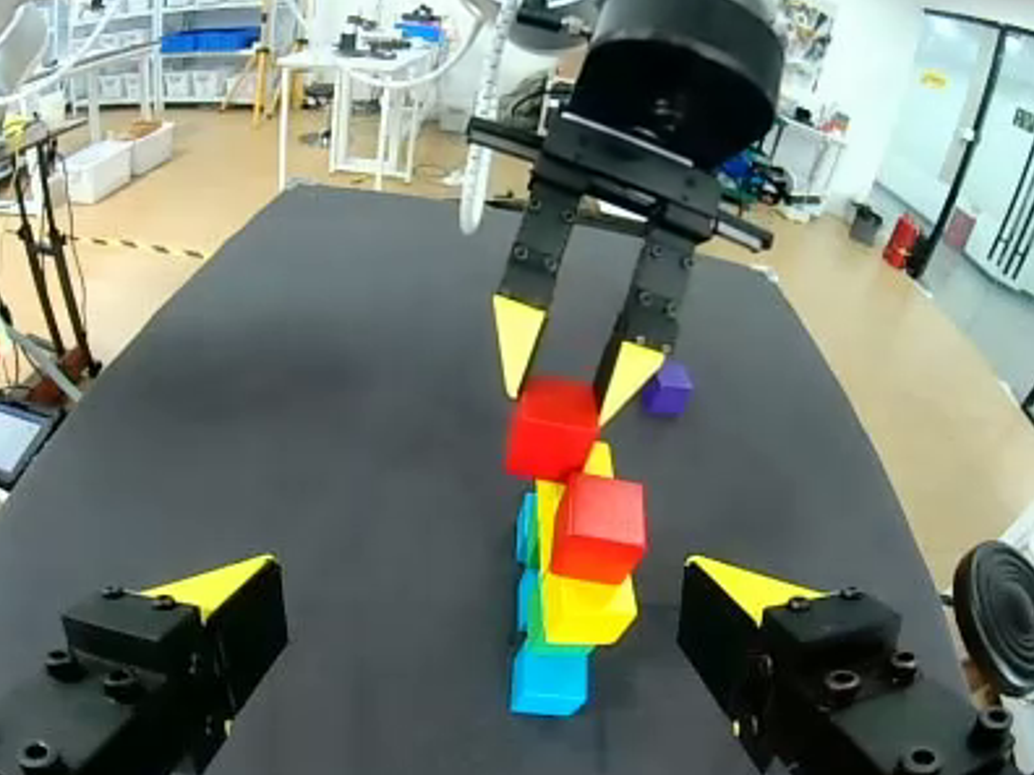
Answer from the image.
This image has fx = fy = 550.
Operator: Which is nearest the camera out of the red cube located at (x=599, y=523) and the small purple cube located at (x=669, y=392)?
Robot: The red cube
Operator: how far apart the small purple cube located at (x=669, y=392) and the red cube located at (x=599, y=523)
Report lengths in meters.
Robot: About 0.251m
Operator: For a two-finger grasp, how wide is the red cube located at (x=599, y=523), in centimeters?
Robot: About 3.2cm
